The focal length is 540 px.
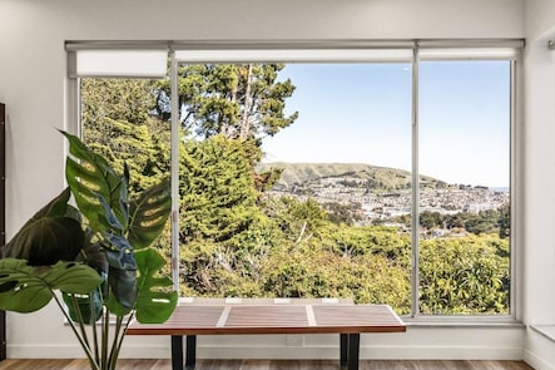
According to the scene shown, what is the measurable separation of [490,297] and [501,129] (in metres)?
1.29

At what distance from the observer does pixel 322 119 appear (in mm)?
4155

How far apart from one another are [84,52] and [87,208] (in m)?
3.32

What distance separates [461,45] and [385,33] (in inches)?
22.8

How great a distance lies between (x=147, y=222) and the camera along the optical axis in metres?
1.31

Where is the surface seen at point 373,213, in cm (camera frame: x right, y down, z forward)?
(75, 22, 413)

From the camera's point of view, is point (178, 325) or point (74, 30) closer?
point (178, 325)

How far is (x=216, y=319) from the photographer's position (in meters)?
3.42

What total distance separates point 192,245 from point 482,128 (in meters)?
2.41

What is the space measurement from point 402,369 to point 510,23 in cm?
264

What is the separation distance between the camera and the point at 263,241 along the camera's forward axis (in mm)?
4145

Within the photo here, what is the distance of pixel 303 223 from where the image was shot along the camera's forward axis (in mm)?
4159

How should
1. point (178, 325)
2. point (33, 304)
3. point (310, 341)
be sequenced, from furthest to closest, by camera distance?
point (310, 341)
point (178, 325)
point (33, 304)

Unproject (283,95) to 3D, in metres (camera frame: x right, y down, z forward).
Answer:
(0.05, -0.69, 4.17)

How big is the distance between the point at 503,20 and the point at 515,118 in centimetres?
73

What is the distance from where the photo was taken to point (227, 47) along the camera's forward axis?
407 centimetres

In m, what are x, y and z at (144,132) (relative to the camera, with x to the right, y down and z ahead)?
(-1.03, -0.41, 4.20)

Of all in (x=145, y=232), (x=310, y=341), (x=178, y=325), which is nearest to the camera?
(x=145, y=232)

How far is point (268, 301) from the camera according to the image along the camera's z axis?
403cm

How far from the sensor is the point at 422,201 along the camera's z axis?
4.09 metres

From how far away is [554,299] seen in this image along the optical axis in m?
3.77

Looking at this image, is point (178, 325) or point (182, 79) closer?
point (178, 325)
